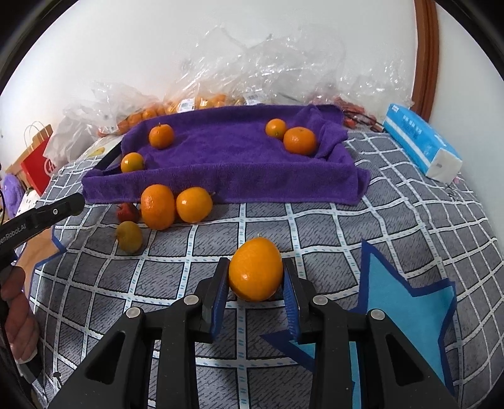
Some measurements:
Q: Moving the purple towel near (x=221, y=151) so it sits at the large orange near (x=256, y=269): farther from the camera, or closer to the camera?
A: Closer.
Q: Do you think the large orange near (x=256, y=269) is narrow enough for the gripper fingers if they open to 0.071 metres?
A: Yes.
